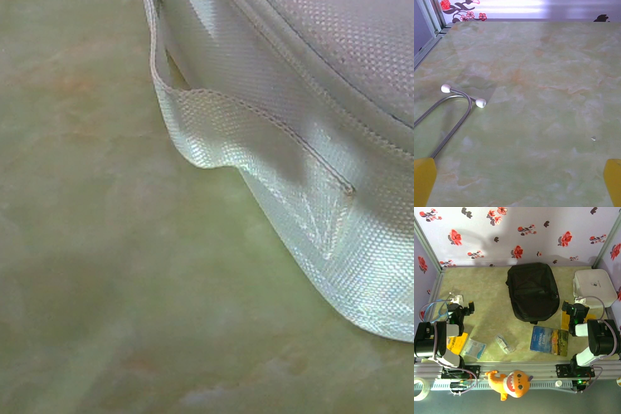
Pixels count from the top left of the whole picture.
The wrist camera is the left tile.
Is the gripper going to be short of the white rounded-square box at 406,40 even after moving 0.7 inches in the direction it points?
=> Yes
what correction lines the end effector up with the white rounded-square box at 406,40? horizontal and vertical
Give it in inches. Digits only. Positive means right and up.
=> 1.7, 1.9
